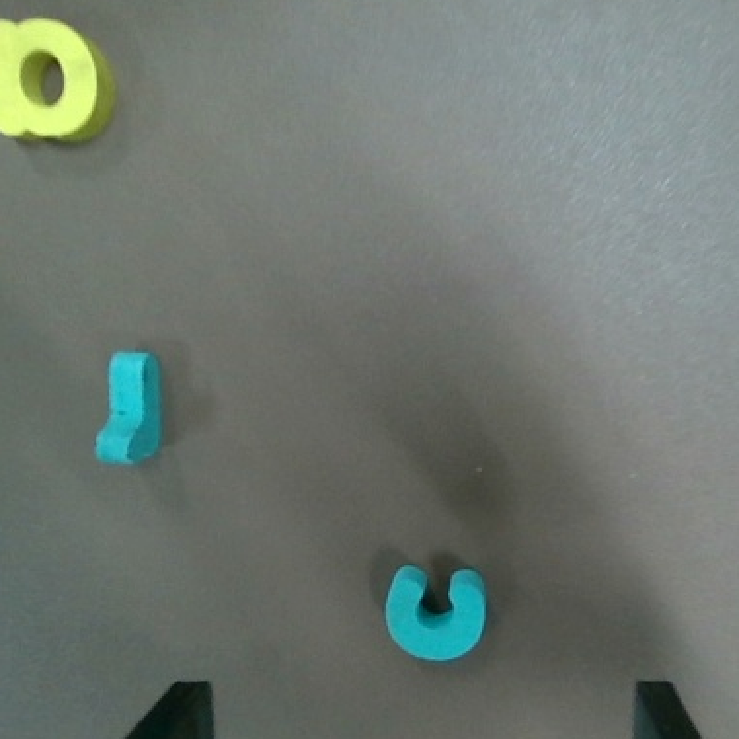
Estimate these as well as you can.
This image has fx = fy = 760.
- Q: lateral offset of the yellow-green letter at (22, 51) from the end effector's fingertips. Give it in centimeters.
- 8.9 cm to the left
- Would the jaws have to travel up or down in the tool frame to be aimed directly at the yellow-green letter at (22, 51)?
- up
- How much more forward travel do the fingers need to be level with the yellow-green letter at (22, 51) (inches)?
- around 0.6 in
